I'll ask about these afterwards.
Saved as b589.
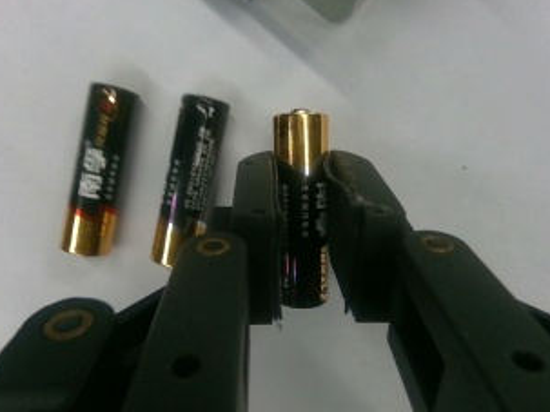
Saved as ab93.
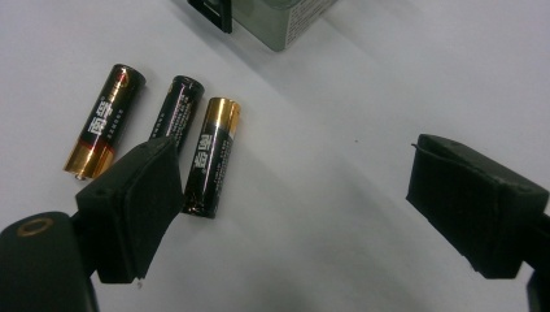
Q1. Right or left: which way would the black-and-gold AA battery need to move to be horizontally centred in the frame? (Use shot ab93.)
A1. right

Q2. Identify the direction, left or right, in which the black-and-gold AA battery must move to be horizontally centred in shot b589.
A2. right

